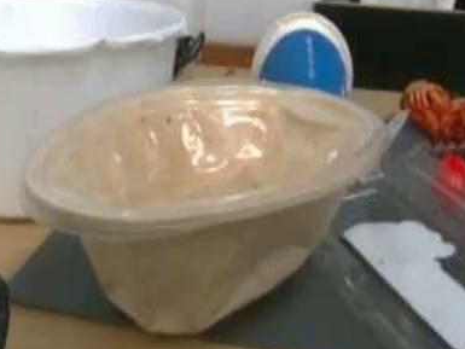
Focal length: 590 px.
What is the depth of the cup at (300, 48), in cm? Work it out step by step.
Actual size ≈ 7.9 cm
Edges: (260, 41), (351, 58)
Size in pixels = √((351 - 260)² + (58 - 41)²) = 93 px
Depth = focal length · actual size / size in pixels = 590 · 7.9 / 93 = 50.1 cm
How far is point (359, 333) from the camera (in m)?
0.295
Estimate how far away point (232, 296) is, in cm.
28.5
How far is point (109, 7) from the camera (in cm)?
53.3
